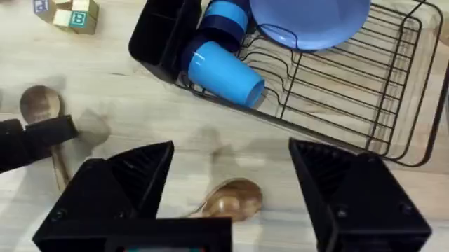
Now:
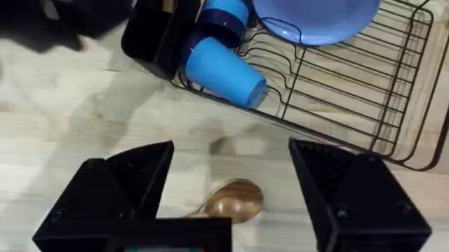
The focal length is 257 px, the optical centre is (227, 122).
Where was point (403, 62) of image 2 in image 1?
[394, 66]
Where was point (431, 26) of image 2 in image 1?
[419, 33]
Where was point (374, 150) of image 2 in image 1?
[369, 150]
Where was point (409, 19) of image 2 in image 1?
[399, 26]
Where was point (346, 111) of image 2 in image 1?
[342, 113]
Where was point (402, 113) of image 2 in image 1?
[395, 114]
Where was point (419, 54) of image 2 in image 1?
[410, 59]
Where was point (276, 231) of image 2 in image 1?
[275, 230]
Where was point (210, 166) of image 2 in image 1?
[210, 167]
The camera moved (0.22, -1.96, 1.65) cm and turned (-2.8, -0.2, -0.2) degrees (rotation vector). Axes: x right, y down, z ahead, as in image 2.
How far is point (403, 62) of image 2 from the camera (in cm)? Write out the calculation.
Same point in image 1: (394, 66)
Lens distortion: small
Without the rotation = (394, 66) rotated by (2.8, 0.2, 0.2) degrees = (398, 53)
Disparity in y = 53 - 62 = -9 px, too small to triangulate
Depth by eye ≈ 45.4 cm
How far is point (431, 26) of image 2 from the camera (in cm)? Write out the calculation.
Same point in image 1: (419, 33)
Lens distortion: small
Without the rotation = (419, 33) rotated by (2.8, 0.2, 0.2) degrees = (424, 19)
Disparity in x = 424 - 431 = -7 px, too small to triangulate
Depth by eye ≈ 45.0 cm
